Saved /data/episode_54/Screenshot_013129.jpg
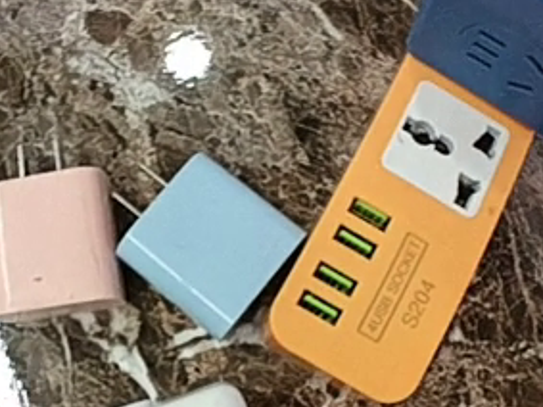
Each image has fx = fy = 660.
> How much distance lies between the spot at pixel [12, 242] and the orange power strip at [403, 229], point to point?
117 mm
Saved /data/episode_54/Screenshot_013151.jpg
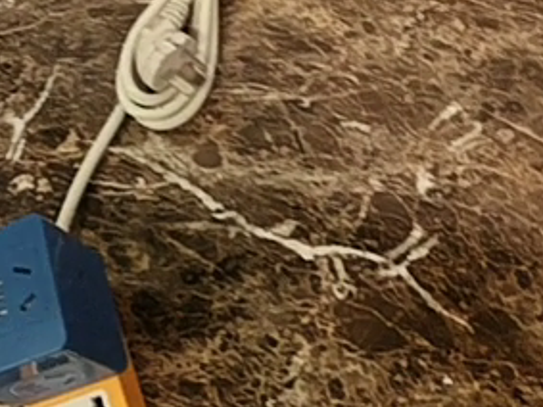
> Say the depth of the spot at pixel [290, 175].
343 mm
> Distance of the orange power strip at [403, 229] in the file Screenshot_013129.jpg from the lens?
192 mm
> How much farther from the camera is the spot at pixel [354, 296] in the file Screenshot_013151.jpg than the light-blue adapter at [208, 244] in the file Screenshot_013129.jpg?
122 mm
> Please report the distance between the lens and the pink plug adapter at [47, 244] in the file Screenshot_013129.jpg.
187 mm
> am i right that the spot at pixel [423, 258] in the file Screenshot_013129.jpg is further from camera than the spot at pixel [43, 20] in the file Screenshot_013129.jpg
no
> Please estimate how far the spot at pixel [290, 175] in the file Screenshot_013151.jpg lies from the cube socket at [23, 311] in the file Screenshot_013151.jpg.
160 mm
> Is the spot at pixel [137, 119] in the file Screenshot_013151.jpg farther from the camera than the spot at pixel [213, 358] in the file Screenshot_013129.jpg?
yes
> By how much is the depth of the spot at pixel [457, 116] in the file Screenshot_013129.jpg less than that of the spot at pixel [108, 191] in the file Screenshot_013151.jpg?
151 mm
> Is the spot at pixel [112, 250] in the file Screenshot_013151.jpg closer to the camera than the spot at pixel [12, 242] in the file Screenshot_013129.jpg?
no
